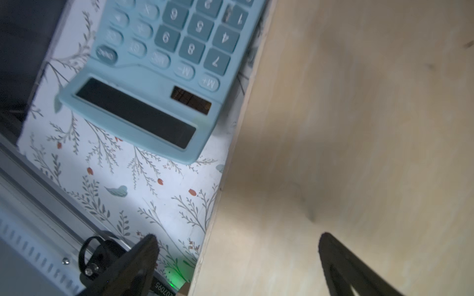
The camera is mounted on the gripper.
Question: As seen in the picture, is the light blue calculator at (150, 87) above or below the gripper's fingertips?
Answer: In the picture, the light blue calculator at (150, 87) is above the gripper's fingertips.

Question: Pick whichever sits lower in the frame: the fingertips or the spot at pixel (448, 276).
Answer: The spot at pixel (448, 276) is lower in the frame.

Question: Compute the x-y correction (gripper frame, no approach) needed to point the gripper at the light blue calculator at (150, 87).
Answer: To center the light blue calculator at (150, 87) on the tool axis, the gripper moves 0.069 m to the left and 0.068 m up.

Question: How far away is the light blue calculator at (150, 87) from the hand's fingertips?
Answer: The separation between the fingertips and the light blue calculator at (150, 87) measures 0.124 m.

